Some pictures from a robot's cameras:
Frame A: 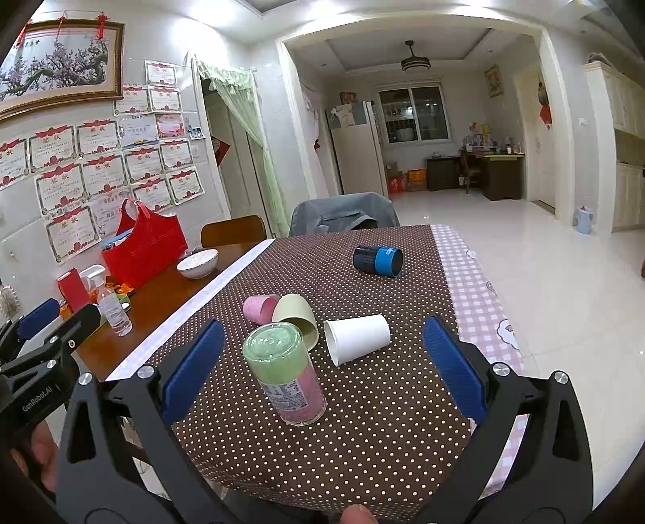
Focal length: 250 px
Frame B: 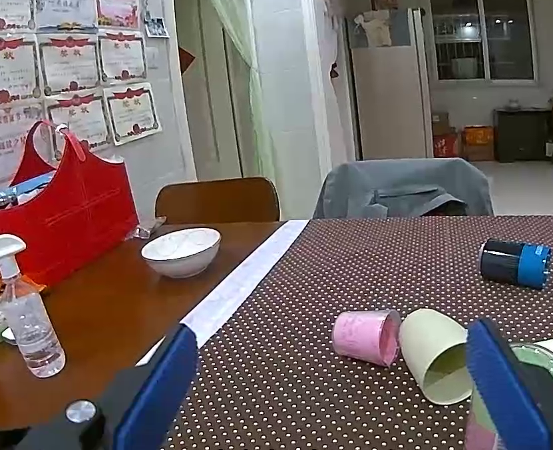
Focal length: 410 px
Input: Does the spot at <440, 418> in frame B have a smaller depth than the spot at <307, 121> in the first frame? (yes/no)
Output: Yes
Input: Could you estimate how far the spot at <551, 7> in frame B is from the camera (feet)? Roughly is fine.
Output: 12 ft
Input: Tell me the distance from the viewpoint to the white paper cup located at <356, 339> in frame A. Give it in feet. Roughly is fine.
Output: 1 ft
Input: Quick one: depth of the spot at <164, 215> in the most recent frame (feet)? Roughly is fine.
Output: 4 ft
